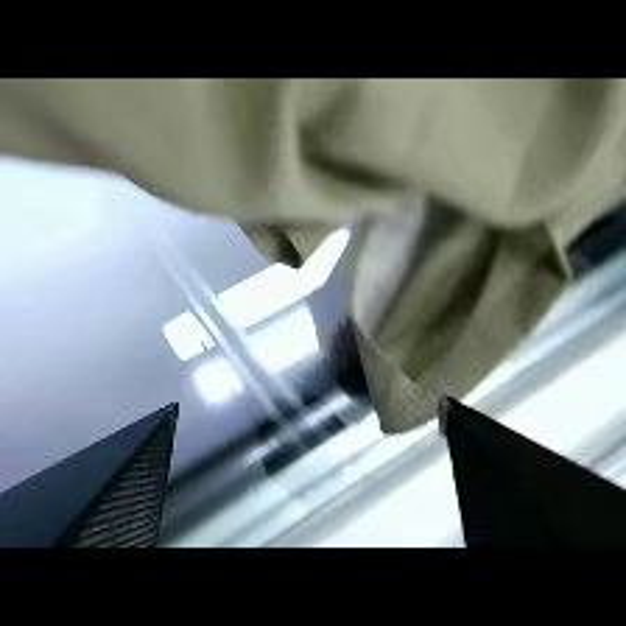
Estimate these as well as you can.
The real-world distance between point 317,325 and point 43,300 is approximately 0.103 m.
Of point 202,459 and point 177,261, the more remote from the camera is point 202,459.
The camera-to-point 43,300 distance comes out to 0.214 m.
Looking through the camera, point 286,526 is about 0.306 m away.
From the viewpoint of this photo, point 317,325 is 0.264 m away.
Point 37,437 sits 0.233 m from the camera.
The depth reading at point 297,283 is 0.252 m.
